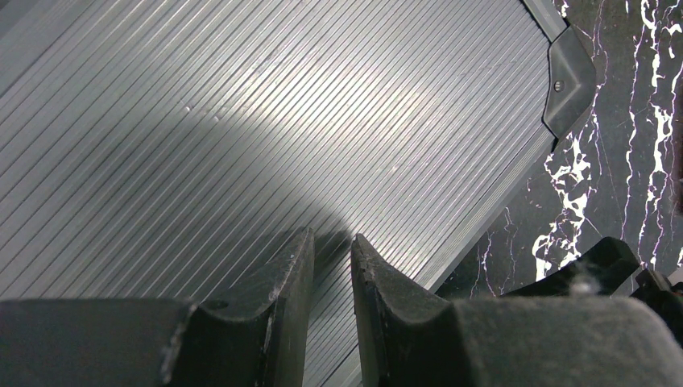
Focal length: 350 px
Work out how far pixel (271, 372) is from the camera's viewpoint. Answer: From where the picture was taken, pixel (271, 372) is about 6.5 cm away.
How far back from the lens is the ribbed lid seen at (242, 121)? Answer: From the viewpoint of this photo, the ribbed lid seen at (242, 121) is 13.5 cm away.
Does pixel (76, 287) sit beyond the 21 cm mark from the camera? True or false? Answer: False.
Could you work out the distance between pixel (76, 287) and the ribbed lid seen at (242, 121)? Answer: The distance of pixel (76, 287) from the ribbed lid seen at (242, 121) is about 8.7 cm.
